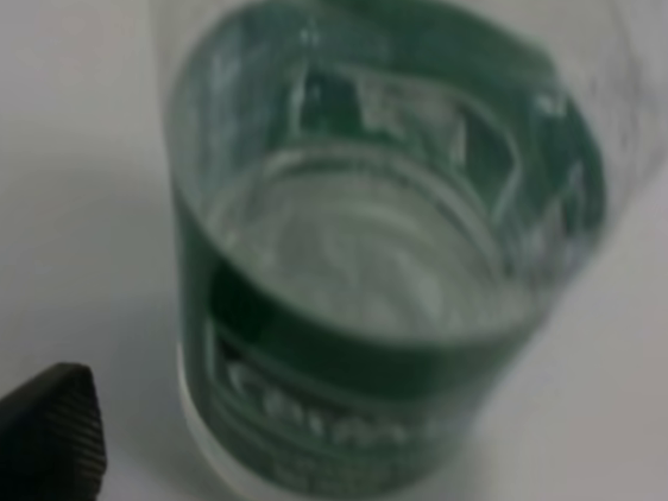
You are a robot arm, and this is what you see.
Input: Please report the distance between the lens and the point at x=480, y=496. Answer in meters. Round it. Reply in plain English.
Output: Somewhere near 0.16m.
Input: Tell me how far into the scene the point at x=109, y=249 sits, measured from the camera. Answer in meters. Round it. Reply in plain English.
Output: 0.18m.
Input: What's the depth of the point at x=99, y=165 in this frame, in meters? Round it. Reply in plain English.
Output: The point at x=99, y=165 sits about 0.20m away.
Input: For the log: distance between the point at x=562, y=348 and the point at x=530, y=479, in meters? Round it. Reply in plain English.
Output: ~0.04m
